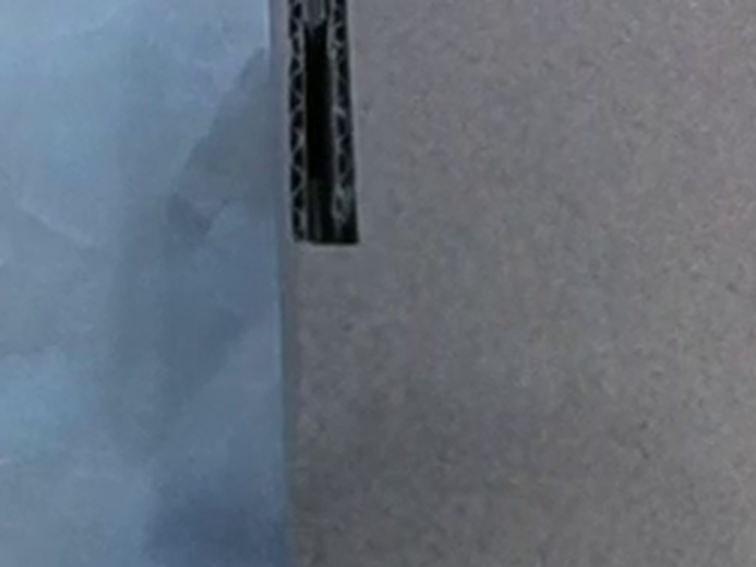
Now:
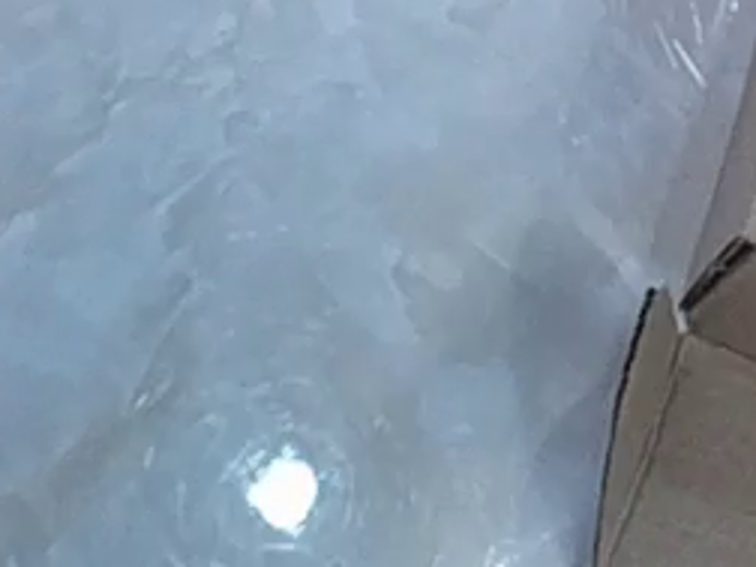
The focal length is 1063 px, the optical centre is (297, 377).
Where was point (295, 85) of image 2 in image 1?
out of view
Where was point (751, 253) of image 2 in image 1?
moved
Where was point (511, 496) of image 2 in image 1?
[83, 521]
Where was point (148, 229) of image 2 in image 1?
out of view
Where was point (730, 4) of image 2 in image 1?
out of view
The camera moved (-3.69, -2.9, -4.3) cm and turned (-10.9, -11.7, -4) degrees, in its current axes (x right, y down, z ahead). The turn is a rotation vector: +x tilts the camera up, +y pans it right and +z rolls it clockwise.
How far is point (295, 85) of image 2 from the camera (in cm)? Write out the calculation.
Same point in image 1: out of view, so can't triangulate
Depth by eye ≈ 19.5 cm
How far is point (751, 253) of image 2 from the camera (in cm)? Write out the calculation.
Same point in image 1: it moved, so can't triangulate
Depth by eye ≈ 12.9 cm
